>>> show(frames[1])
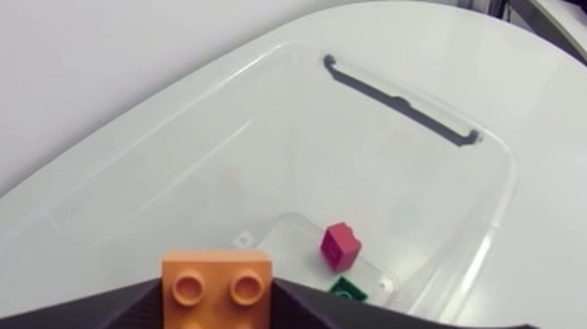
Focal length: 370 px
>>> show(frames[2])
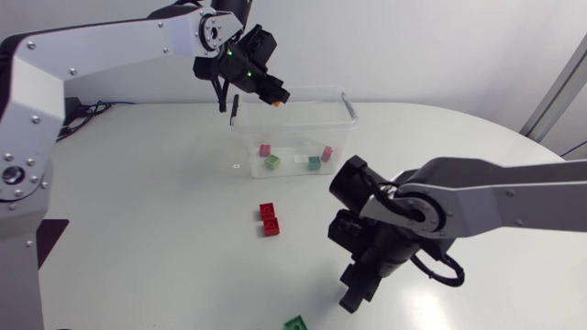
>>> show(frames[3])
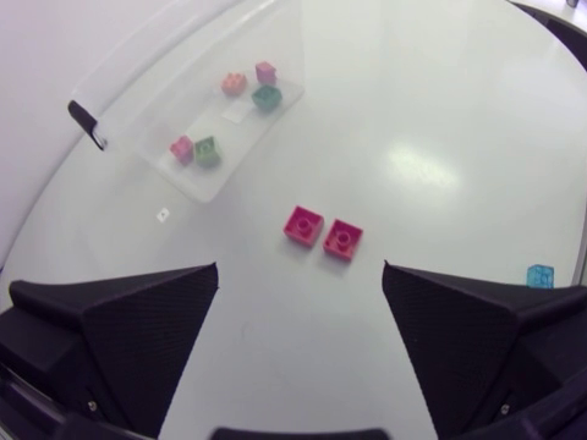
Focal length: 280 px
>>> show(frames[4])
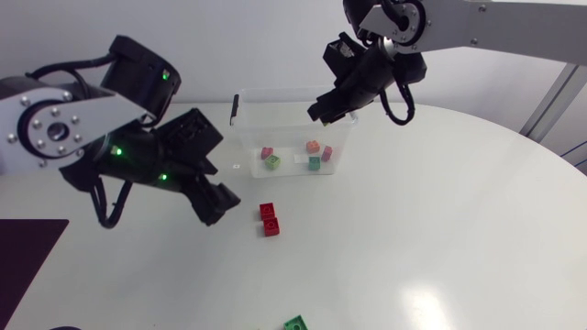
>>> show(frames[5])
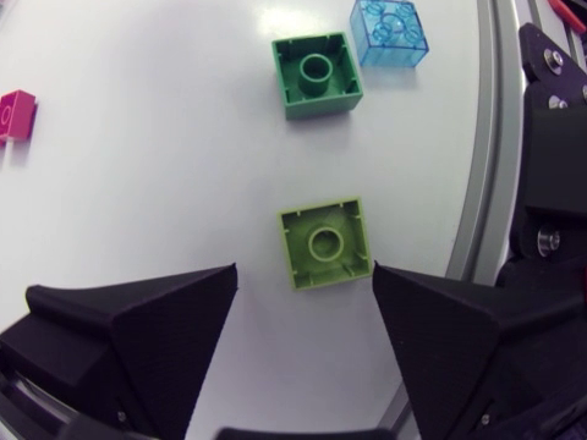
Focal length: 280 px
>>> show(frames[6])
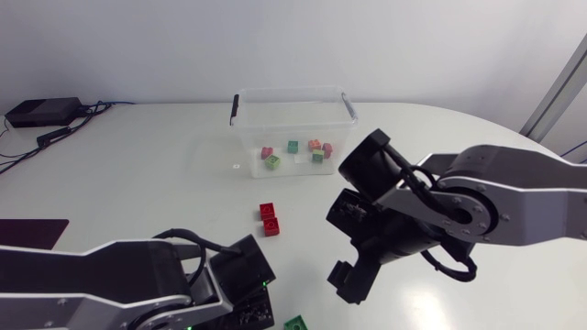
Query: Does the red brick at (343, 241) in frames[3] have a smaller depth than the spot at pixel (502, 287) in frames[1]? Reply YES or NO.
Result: YES
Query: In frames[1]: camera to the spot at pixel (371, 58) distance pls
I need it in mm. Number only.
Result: 573
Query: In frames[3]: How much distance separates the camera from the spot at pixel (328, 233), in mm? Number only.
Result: 275
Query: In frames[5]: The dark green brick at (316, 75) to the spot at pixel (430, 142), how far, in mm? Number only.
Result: 65
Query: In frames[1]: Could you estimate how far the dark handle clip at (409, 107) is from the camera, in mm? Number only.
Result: 246
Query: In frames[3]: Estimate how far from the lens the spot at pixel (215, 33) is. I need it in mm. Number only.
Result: 343
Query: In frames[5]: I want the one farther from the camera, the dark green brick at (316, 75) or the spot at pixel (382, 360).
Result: spot at pixel (382, 360)
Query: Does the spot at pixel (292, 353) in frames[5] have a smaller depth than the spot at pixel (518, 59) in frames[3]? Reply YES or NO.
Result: YES
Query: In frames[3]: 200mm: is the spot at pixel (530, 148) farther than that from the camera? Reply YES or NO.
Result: YES
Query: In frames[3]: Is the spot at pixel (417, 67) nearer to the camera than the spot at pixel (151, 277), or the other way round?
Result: spot at pixel (151, 277)
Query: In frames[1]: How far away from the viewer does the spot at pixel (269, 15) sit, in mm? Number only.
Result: 621
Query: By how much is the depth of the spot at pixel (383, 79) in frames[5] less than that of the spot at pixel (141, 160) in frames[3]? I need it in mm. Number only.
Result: 278
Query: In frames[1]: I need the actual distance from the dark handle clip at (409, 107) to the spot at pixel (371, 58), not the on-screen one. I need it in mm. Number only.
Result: 355
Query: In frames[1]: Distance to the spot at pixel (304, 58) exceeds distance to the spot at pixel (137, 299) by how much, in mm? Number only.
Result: 196
